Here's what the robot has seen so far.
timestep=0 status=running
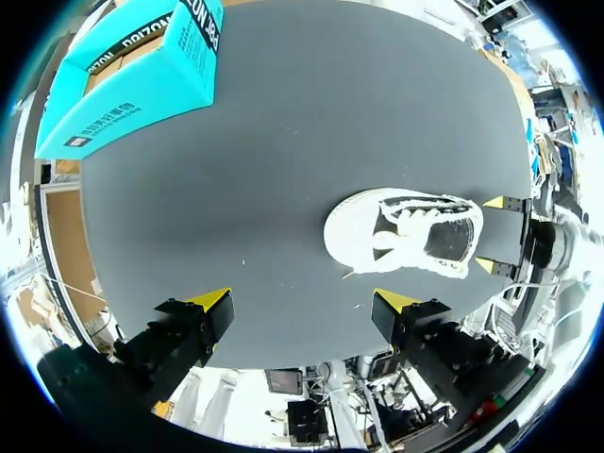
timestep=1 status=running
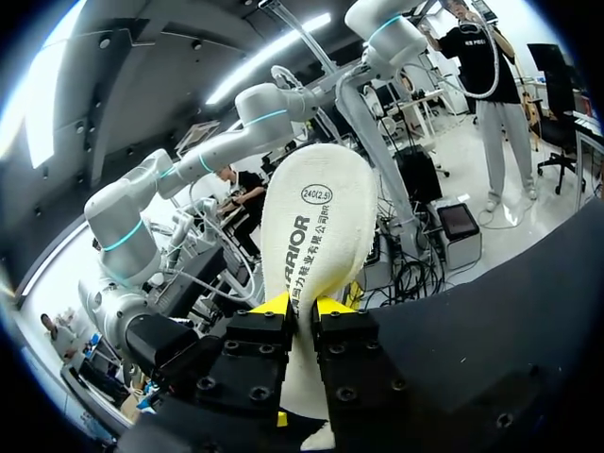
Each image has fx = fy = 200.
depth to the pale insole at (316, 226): 10.5cm
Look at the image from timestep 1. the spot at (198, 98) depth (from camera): 323.0cm
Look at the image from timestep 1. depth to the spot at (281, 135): 48.6cm
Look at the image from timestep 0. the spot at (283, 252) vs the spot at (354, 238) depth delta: 4.1cm
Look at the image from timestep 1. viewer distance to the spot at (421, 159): 113.2cm
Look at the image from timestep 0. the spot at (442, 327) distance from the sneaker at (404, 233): 14.7cm
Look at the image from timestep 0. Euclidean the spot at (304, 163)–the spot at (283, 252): 11.8cm
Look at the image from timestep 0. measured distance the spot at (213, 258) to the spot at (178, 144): 17.0cm
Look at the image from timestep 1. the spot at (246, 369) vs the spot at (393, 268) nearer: The spot at (246, 369)
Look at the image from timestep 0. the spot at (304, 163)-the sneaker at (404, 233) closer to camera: The sneaker at (404, 233)
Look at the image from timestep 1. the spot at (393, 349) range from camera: 23.4cm
